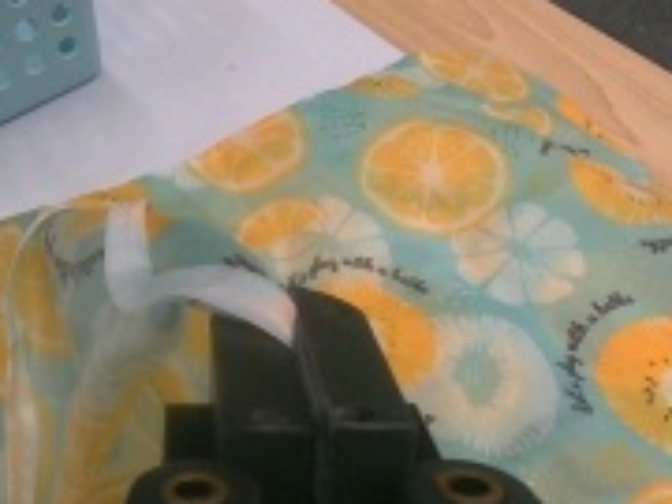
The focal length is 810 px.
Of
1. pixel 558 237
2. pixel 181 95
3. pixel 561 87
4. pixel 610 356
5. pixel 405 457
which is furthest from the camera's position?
pixel 561 87

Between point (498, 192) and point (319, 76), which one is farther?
point (319, 76)

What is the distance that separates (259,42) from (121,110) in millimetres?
70

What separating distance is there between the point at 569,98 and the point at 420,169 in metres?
0.101

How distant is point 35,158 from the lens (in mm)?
304

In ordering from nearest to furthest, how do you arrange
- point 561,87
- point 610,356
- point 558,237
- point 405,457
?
point 405,457, point 610,356, point 558,237, point 561,87

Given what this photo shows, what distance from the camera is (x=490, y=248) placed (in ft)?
0.935

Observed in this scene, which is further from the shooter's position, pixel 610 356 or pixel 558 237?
pixel 558 237

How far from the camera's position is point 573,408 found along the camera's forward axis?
0.249 metres

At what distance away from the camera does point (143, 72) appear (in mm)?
339

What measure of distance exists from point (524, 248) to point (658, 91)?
13.6 cm

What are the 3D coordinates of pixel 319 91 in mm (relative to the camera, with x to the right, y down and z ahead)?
(-8, -65, 339)

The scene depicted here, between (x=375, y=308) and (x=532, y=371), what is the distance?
0.051 metres

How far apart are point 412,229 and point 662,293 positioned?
8.0 centimetres

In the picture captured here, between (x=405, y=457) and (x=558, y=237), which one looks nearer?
(x=405, y=457)

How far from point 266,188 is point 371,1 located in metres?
0.157

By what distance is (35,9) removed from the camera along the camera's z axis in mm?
285

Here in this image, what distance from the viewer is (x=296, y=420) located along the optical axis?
8.5cm

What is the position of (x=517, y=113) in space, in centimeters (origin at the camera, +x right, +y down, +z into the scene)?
(6.7, -5.2, 33.0)

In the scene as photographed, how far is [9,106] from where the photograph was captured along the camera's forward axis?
305 mm

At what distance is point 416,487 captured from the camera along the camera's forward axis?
7.5cm

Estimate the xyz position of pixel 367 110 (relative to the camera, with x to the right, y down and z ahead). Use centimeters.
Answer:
(1.1, -5.4, 32.0)

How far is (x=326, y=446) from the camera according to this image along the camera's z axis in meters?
0.081
